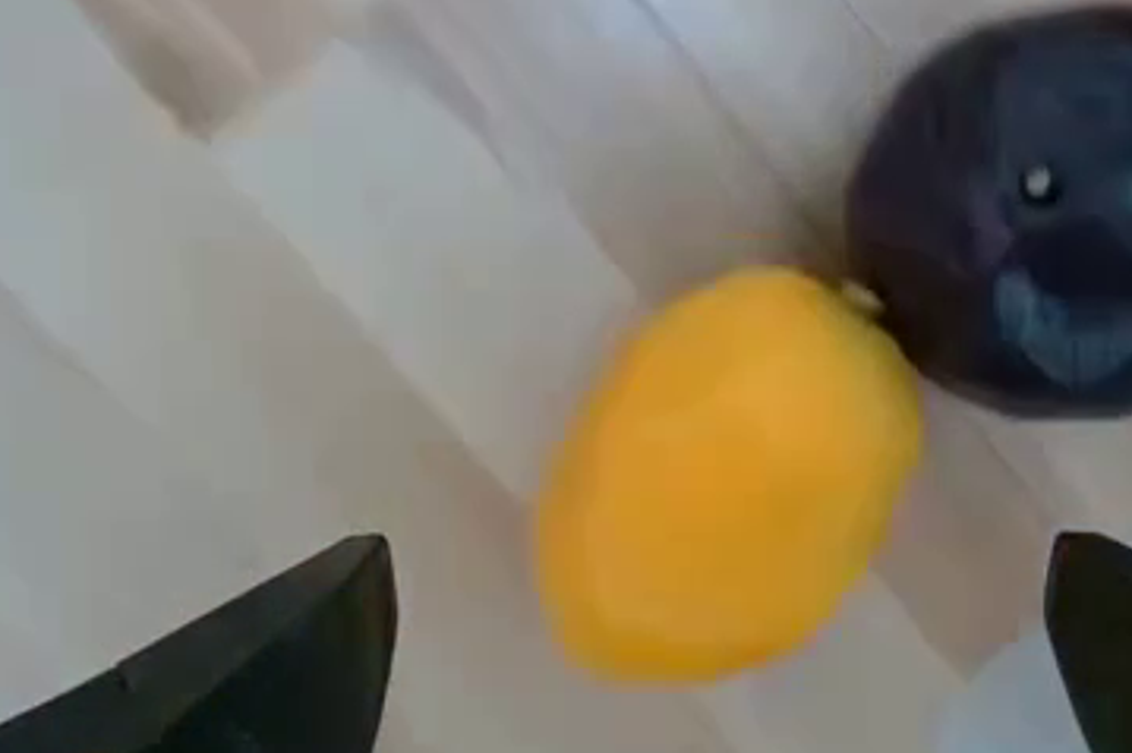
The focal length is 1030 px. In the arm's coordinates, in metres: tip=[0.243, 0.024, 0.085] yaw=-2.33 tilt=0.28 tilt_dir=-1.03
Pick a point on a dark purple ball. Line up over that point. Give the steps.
Dark purple ball: at (1067, 200)
Going straight down, the gripper lands at: (671, 507)
Gap right in the picture ≈ 0.057 m
Gap up in the picture ≈ 0.046 m
Picture right, in the arm's axes = (cos(yaw), sin(yaw)) = (cos(-2.33), sin(-2.33)) = (-0.688, -0.725)
Picture up, in the arm's axes = (-sin(yaw), cos(yaw)) = (0.725, -0.688)
Move = gap right × picture right + gap up × picture up = 0.057 × (-0.688, -0.725) + 0.046 × (0.725, -0.688) = (-0.006, -0.073) m
Goal = tip + move = (0.243, 0.024) + (-0.006, -0.073) = (0.237, -0.049) m
Distance to move = √((-0.006)² + (-0.073)²) = 0.073 m
Lined up to begin with (within 0.02 m)? 0.073 ≥ 0.02, so no
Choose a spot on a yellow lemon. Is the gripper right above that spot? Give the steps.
Yellow lemon: at (745, 439)
Going straight down, the gripper lands at: (671, 507)
Gap right in the picture ≈ 0.011 m
Gap up in the picture ≈ 0.010 m
Picture right, in the arm's axes = (cos(yaw), sin(yaw)) = (cos(-2.33), sin(-2.33)) = (-0.688, -0.725)
Picture up, in the arm's axes = (-sin(yaw), cos(yaw)) = (0.725, -0.688)
Move = gap right × picture right + gap up × picture up = 0.011 × (-0.688, -0.725) + 0.010 × (0.725, -0.688) = (0.000, -0.015) m
Goal = tip + move = (0.243, 0.024) + (0.000, -0.015) = (0.243, 0.009) m
Distance to move = √(0.000² + (-0.015)²) = 0.015 m
Lined up (within 0.02 m)? 0.015 < 0.02, so yes
